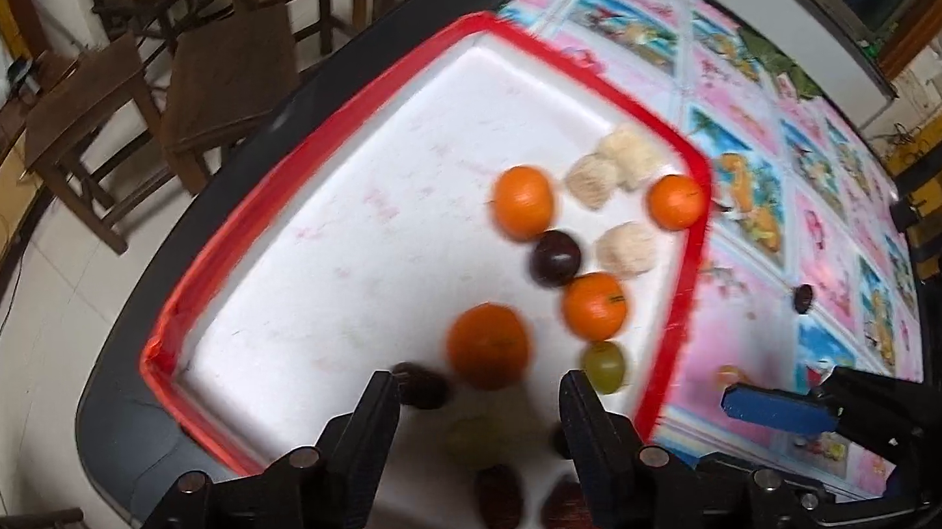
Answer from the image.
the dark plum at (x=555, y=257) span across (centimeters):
2.5
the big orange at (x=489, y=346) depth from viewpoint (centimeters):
15.4
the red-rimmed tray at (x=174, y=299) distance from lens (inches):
5.0
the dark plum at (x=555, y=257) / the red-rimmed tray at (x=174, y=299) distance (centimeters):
17.1
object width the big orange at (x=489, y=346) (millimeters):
34
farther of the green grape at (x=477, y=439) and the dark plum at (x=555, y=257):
dark plum
